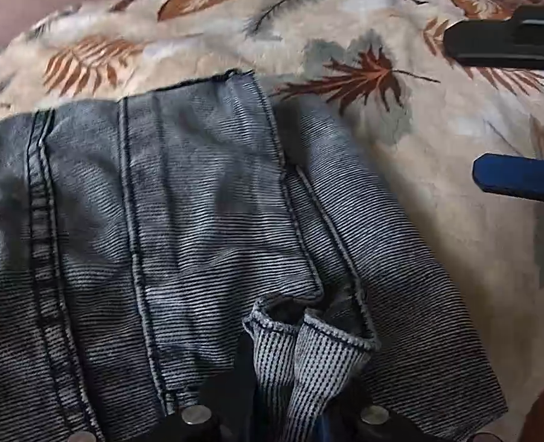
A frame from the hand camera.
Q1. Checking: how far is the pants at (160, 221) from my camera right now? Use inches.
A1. 5 in.

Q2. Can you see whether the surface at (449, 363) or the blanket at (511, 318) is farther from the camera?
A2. The blanket at (511, 318).

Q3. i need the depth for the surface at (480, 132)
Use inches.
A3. 9 in.

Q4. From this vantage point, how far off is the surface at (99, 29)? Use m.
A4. 0.36 m.

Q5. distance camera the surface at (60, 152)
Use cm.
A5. 14 cm.

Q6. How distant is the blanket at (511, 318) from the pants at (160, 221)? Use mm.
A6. 154 mm.

